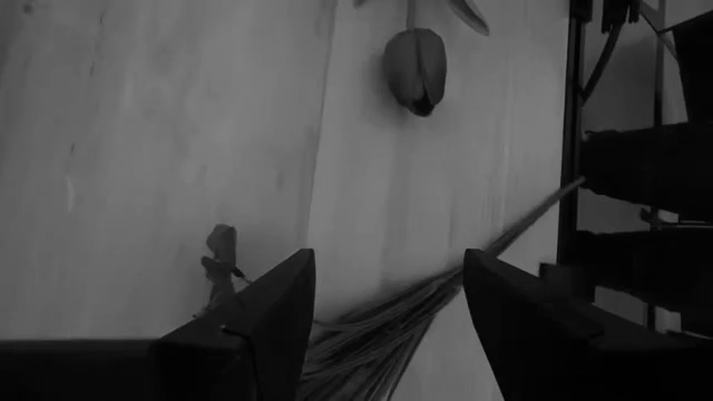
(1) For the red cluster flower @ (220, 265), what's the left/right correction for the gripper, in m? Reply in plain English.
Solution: Maybe 0.076 metres left.
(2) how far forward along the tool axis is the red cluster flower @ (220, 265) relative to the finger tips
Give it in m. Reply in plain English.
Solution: 0.052 metres from the fingertips.
